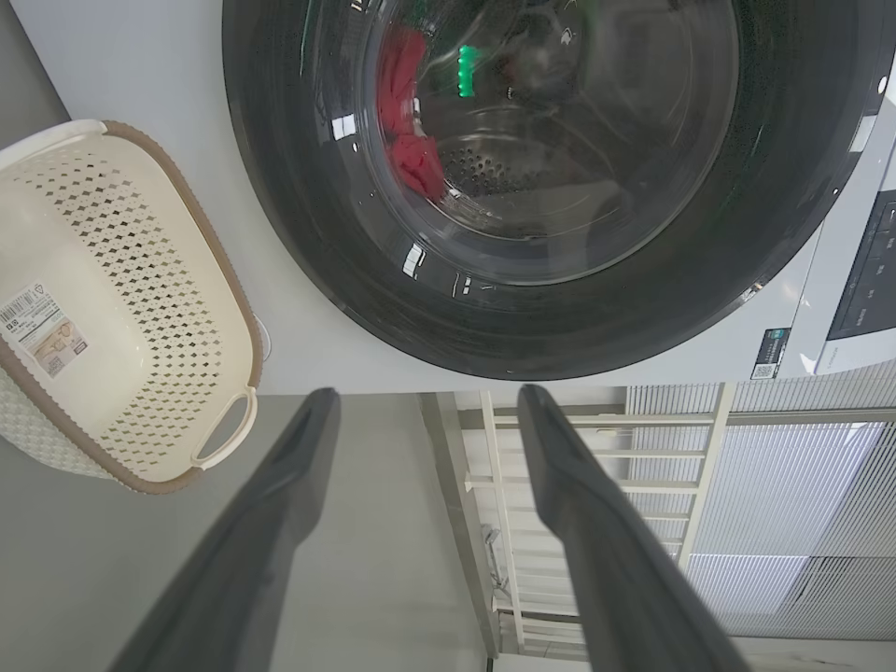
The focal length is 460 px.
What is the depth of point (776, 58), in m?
0.306
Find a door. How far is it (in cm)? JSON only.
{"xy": [297, 188], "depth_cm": 41.2}
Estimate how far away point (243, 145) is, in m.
0.387
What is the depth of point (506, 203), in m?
0.472
